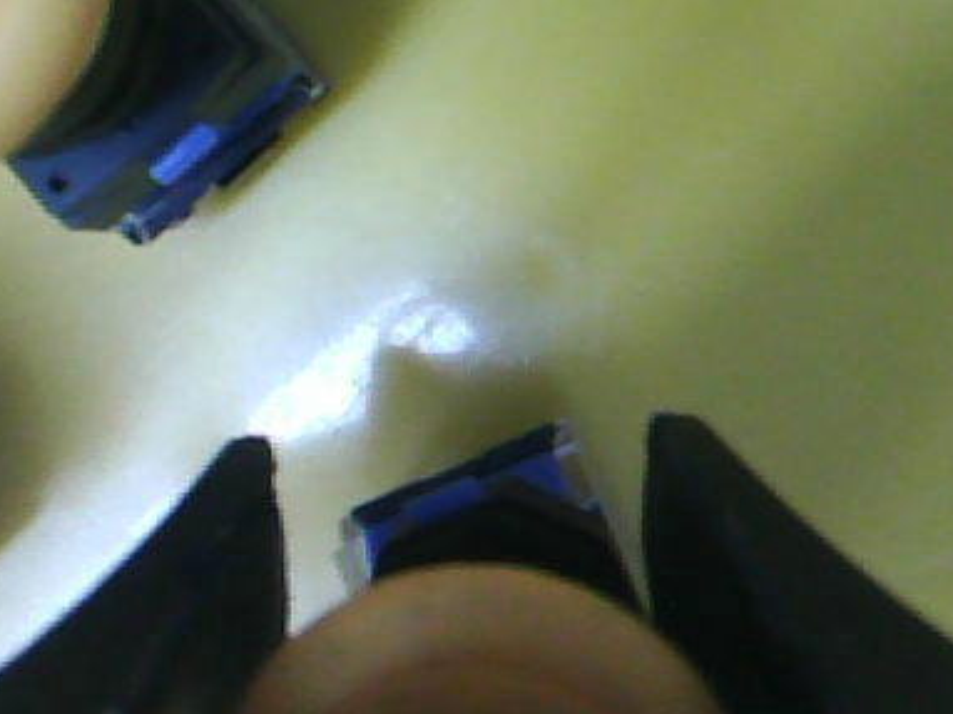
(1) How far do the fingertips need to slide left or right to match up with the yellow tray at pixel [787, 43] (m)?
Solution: right by 0.044 metres
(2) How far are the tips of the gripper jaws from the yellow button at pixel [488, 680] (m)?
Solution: 0.038 metres
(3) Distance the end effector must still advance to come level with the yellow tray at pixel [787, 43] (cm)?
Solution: 6.4 centimetres
